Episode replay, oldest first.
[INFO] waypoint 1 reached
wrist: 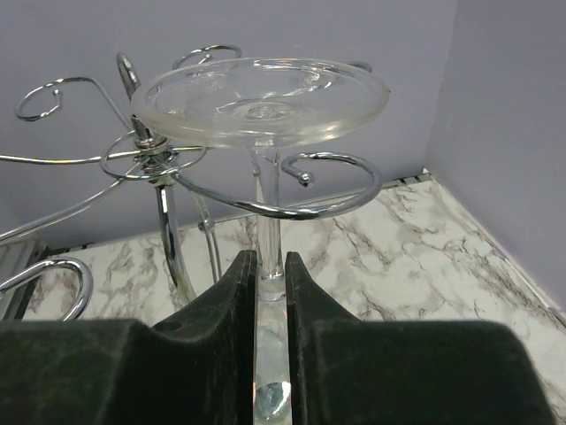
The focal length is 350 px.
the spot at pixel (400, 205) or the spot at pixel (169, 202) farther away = The spot at pixel (400, 205)
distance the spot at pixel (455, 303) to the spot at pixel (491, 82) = 0.309 meters
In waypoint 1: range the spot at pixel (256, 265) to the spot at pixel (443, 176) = 0.609 meters
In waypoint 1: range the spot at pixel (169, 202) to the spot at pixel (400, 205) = 0.488 meters
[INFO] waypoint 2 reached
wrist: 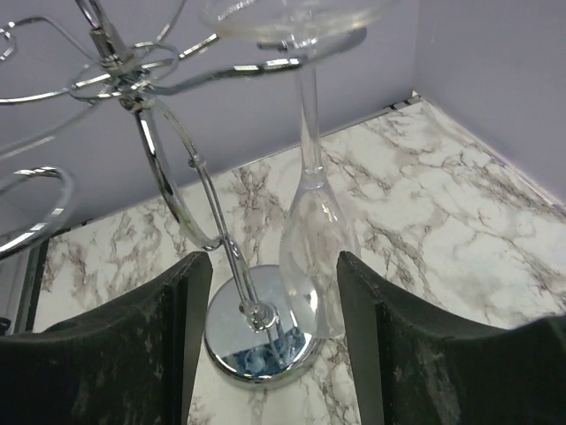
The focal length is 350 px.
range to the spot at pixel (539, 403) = 0.035 meters
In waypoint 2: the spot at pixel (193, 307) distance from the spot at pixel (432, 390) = 0.085 meters
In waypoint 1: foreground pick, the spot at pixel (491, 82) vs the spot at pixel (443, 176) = The spot at pixel (491, 82)
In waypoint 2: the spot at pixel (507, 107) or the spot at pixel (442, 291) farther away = The spot at pixel (507, 107)
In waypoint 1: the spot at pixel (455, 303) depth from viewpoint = 0.457 meters
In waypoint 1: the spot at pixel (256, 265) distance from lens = 0.126 meters
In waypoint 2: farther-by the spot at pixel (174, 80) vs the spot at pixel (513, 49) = 0.084 meters
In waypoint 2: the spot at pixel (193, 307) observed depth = 0.120 meters
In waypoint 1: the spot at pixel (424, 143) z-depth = 0.666 meters
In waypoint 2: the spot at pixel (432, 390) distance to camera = 0.057 meters
